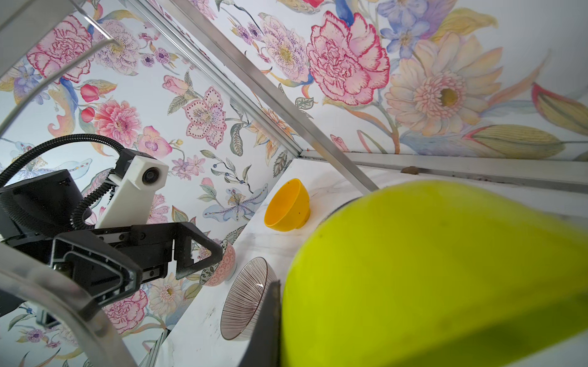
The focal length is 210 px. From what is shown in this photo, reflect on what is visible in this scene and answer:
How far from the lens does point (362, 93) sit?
1.041 feet

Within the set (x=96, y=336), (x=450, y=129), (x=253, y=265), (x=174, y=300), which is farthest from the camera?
(x=174, y=300)

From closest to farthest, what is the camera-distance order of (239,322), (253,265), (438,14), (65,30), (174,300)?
(438,14), (239,322), (253,265), (65,30), (174,300)

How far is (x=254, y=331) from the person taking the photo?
67 millimetres

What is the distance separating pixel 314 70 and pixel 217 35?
0.754 ft

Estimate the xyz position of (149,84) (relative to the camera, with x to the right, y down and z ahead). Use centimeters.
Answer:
(-43.8, -28.1, 59.8)

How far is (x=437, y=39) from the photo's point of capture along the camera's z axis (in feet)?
0.643

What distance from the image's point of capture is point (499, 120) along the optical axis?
0.710ft

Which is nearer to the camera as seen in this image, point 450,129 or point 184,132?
point 450,129

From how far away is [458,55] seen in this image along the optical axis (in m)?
0.195

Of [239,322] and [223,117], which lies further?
[223,117]

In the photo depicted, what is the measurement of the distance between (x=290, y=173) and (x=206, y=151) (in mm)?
288

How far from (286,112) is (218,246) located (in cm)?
16.7

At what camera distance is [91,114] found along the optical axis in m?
0.562

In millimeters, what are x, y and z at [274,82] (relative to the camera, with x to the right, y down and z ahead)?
(-47, -222, 480)

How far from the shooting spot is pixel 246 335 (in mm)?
286

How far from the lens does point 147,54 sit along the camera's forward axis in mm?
585

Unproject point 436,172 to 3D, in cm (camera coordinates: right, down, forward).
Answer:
(19.5, -1.5, 29.7)

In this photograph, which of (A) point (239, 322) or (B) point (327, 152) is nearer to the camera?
(B) point (327, 152)

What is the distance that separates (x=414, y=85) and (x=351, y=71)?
8.7 centimetres

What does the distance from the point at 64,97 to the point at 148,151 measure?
0.784 feet

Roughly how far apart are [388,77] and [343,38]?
2.91 inches

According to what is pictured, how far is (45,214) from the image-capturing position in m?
0.215
